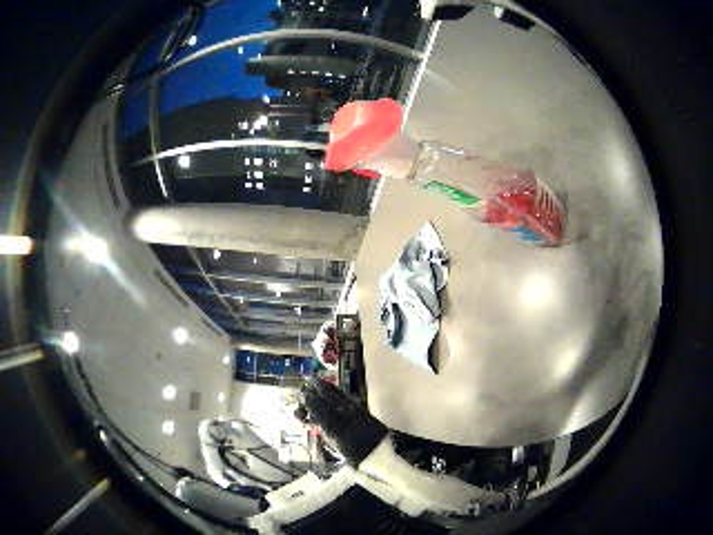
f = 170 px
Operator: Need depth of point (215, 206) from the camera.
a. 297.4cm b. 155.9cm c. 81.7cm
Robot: b
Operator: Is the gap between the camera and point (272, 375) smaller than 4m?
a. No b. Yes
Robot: a
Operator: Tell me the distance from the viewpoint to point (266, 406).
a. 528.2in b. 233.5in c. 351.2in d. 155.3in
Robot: d
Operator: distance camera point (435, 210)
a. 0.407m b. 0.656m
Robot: a
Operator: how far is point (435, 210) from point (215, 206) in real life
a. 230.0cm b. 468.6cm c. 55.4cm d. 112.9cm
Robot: a
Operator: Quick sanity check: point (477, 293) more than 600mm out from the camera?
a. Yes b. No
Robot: b
